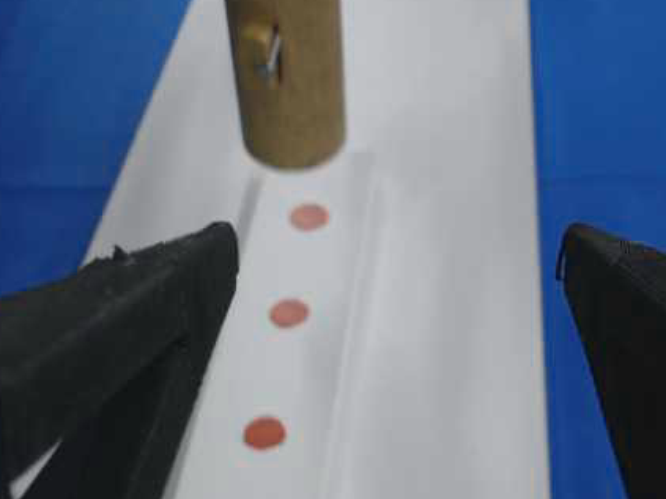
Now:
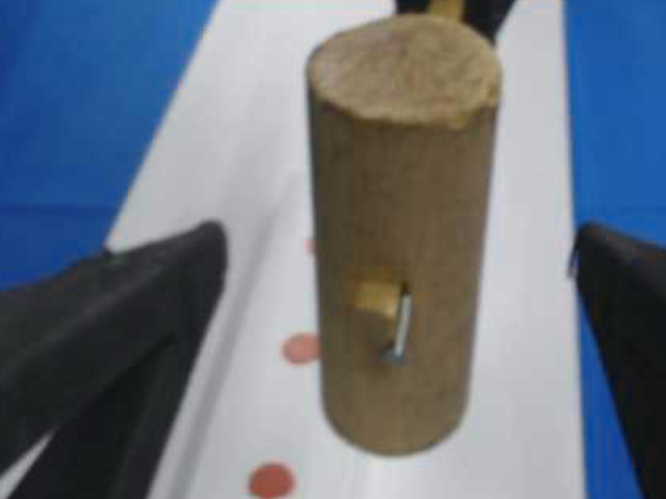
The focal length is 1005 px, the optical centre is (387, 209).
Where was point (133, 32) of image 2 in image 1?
[116, 16]
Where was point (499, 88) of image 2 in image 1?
moved
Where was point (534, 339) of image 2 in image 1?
[502, 299]
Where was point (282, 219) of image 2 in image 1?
[266, 194]
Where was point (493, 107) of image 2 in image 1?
moved
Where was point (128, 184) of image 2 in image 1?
[118, 164]
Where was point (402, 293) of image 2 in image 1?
moved
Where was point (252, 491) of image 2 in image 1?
[247, 444]
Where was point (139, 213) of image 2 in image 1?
[130, 191]
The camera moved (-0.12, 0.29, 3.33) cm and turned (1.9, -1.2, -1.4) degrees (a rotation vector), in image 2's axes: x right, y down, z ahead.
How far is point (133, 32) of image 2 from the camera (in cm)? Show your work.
Match in image 1: (116, 16)
Lens distortion: small
With the camera's turn undone = (116, 16) rotated by (-1.9, 1.2, 1.4) degrees = (144, 45)
Shift in y = 45 − 32 = 13 px
Pixels from centre = 45 − 209 = -164 px
Depth = (focal length × move down − pixels from centre × move ahead) / shift = (1005 × 0.29 − (-164) × 3.33) / 13 = (291.45 − (-546.12)) / 13 = 837.57 / 13 = 64.4 cm
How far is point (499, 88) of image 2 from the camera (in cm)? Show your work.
Match in image 1: it moved, so can't triangulate
Depth ≈ 20.9 cm
